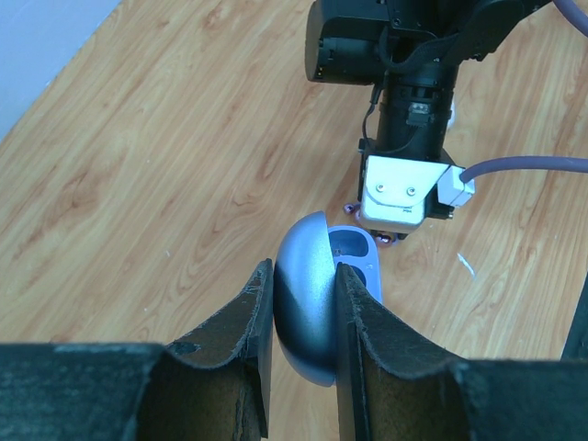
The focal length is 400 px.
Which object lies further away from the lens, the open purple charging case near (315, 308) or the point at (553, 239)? The point at (553, 239)
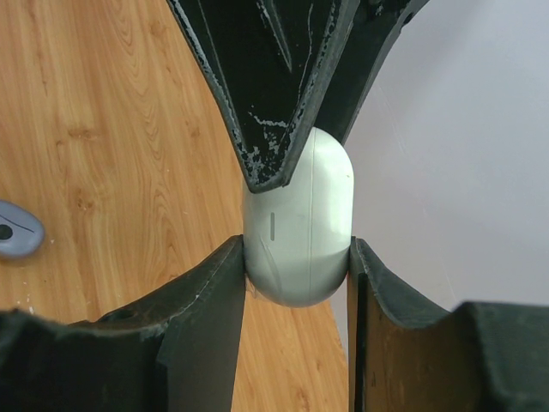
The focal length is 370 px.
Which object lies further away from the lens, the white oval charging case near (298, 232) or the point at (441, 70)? The point at (441, 70)
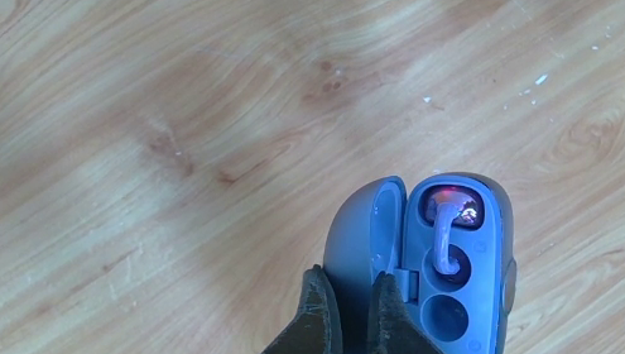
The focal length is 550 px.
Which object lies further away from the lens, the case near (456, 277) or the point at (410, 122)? The point at (410, 122)
